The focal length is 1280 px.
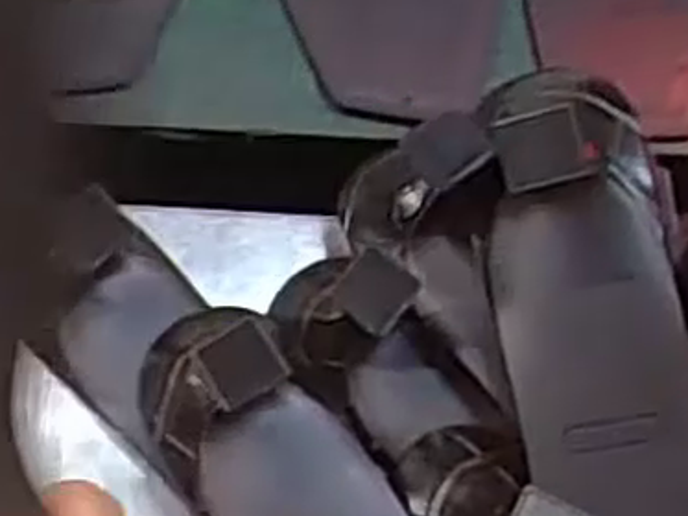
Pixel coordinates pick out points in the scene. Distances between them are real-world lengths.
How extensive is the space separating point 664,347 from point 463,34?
16.0 centimetres

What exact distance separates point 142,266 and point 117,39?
0.10 m

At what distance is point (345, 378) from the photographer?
0.39m

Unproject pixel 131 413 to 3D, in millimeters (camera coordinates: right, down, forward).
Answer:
(-64, 47, 385)

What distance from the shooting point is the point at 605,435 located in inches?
14.35

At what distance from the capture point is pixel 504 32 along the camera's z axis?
0.48m

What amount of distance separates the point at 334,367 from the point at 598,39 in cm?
17.5

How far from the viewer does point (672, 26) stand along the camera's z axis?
48.8cm

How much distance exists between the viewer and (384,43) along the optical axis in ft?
1.57

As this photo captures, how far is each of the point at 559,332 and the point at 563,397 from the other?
0.02 m

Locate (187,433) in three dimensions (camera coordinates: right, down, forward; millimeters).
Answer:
(-45, 51, 371)

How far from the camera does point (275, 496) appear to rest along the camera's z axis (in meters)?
0.37

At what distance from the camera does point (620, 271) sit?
1.204 feet

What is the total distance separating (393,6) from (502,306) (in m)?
0.16

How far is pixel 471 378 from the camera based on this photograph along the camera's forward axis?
38.2cm

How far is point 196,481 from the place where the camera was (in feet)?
1.21

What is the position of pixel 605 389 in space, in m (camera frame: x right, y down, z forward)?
(0.070, 0.035, 0.367)
